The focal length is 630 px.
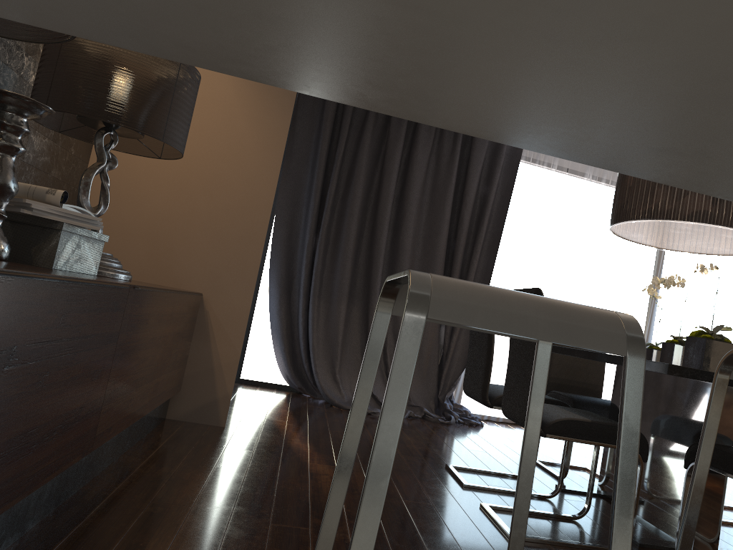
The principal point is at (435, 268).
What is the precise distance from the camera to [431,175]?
5.52 meters

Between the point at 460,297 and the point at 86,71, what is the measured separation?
7.11 ft

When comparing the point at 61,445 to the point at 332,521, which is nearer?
the point at 332,521

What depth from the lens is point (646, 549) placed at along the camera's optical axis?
2590mm

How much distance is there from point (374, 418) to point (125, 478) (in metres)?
2.52

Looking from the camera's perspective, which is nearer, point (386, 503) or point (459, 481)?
point (386, 503)

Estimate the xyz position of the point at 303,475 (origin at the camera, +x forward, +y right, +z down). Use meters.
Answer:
(2.73, -0.57, 0.90)

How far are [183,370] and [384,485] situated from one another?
286 cm

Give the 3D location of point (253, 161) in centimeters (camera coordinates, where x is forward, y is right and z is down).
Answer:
(352, -102, -60)

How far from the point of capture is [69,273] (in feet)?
5.93

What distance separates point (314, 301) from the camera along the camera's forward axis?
5042 mm

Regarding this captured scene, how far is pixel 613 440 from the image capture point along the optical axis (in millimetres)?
2481

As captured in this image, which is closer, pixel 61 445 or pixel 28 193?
pixel 61 445

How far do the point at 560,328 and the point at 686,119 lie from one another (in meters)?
0.35

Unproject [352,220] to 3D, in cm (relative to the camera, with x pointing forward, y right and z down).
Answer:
(516, -68, -39)

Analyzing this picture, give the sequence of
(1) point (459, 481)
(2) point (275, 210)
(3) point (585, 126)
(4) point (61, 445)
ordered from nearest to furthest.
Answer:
(3) point (585, 126) → (4) point (61, 445) → (1) point (459, 481) → (2) point (275, 210)

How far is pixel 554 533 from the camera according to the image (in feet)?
8.45

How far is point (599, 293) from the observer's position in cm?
612

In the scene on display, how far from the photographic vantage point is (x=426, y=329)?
17.8ft

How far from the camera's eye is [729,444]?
8.92 ft

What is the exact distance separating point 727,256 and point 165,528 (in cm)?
299

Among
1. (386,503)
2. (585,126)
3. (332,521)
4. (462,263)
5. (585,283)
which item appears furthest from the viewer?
(585,283)

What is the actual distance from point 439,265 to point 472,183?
2.54 ft
